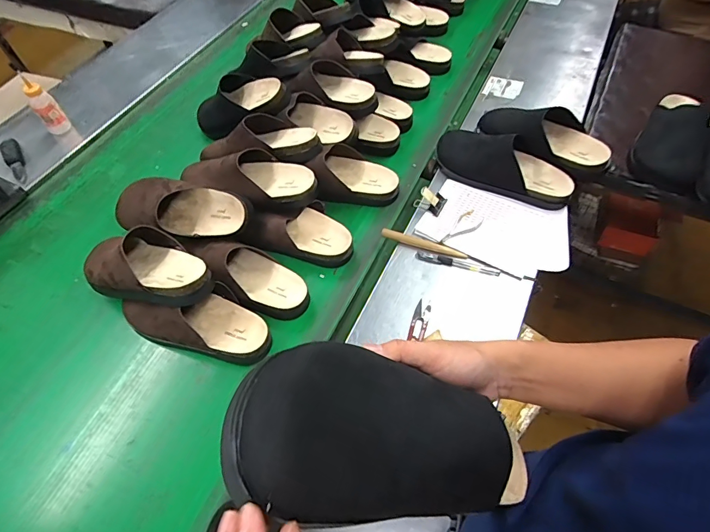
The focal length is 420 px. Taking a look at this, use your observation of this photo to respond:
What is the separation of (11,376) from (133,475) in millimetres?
282

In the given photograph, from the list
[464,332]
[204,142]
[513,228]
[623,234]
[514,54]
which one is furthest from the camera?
[623,234]

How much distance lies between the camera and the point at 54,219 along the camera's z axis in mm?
852

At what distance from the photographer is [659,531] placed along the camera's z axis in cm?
22.0

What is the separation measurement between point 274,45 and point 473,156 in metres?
0.528

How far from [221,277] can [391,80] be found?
66.4 cm

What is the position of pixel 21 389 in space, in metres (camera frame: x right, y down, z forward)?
(-0.536, 0.198, 0.668)

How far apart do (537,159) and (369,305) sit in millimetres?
446

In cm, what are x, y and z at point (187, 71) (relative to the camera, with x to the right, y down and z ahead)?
(-45.7, -52.9, 113.0)

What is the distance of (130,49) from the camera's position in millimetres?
1128

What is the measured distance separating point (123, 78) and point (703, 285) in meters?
2.008

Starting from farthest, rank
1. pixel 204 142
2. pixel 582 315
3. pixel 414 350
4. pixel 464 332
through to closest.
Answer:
pixel 582 315
pixel 204 142
pixel 464 332
pixel 414 350

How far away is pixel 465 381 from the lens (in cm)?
33.5

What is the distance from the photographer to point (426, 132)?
0.984 m

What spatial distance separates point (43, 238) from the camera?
0.827 metres

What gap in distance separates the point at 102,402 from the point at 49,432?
0.261 ft

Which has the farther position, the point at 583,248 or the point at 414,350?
the point at 583,248

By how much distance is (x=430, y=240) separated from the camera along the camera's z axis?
77.0cm

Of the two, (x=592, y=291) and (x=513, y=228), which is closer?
(x=513, y=228)

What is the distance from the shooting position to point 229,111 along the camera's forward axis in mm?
954

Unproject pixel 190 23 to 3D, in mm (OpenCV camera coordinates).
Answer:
(-484, -712, 1220)

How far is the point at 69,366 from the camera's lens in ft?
2.261
